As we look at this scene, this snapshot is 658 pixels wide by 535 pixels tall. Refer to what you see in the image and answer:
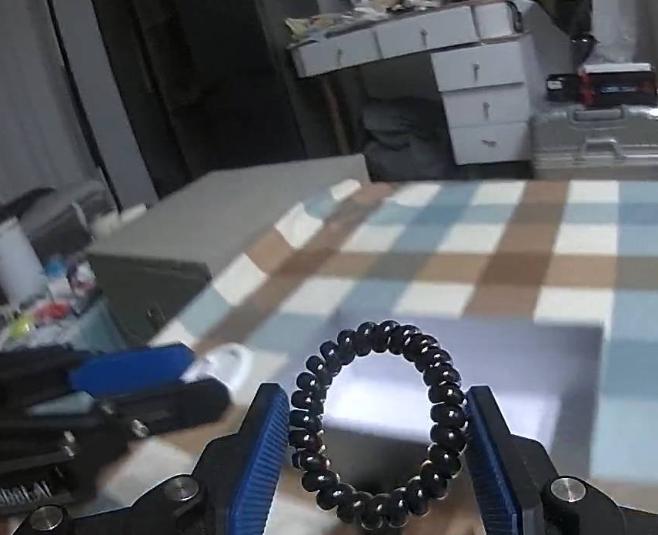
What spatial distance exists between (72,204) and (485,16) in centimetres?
169.1

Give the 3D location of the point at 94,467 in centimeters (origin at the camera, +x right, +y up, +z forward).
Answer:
(-6.9, -5.7, 11.7)

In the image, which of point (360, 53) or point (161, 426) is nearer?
point (161, 426)

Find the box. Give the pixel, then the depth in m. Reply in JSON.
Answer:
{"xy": [549, 356], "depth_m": 0.258}

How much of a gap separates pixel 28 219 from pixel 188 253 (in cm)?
150.5

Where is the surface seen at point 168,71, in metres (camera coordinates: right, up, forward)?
(-0.925, 1.101, 2.420)

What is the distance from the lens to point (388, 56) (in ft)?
5.58

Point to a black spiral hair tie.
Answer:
(377, 424)

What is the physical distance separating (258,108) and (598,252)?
6.513 feet

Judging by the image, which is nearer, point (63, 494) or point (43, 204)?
point (63, 494)

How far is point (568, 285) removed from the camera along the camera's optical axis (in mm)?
375

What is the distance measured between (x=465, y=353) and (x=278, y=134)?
2.03 meters

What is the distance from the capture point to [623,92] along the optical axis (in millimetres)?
1153

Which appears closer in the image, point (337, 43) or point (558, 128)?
point (558, 128)

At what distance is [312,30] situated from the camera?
1894 mm

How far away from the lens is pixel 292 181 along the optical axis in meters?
0.75

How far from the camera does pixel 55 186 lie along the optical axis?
10.181 ft

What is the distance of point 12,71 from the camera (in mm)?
2675

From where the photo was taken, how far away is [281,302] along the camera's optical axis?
1.646ft
